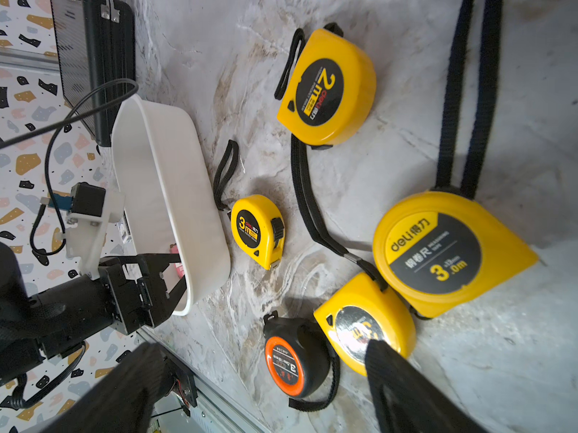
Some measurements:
the tape measure at pixel <258, 230> depth estimate: 21.2 centimeters
the tape measure at pixel <258, 230> L-R distance from jaws: left by 0.6 centimeters
